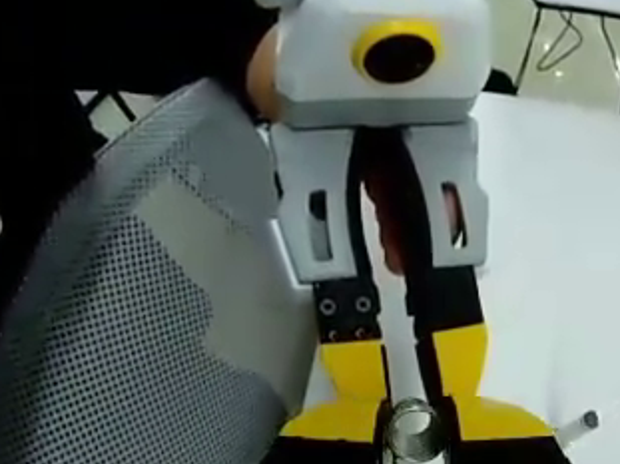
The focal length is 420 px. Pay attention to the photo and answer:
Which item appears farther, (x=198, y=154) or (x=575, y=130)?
(x=575, y=130)

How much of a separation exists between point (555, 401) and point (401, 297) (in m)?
0.140

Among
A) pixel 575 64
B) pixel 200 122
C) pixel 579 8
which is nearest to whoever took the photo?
pixel 200 122

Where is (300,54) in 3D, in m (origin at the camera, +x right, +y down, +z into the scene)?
(-0.005, -0.056, 0.125)

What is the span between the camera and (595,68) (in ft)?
5.724

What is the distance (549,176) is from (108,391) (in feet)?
1.357

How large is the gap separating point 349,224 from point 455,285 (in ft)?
0.145

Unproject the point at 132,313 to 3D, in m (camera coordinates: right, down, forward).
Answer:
(-0.097, 0.043, 0.211)

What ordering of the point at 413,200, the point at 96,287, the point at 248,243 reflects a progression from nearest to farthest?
the point at 413,200 < the point at 96,287 < the point at 248,243

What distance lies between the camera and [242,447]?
10.05 inches

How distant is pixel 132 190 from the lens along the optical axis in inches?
8.34

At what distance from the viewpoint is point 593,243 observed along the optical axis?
0.312m

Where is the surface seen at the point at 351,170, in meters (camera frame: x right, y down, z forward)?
(0.016, -0.023, 0.158)

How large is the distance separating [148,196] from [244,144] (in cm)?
8.1

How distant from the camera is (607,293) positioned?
0.917 ft

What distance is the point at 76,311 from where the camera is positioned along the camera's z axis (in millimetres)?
185

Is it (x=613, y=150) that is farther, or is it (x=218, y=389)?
(x=613, y=150)

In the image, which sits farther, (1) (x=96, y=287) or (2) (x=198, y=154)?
(2) (x=198, y=154)

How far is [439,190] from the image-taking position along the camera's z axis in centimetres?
15.3

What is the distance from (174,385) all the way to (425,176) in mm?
180

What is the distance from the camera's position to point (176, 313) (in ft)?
0.768

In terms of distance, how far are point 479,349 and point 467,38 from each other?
106 millimetres

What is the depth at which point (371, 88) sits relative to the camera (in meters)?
0.134
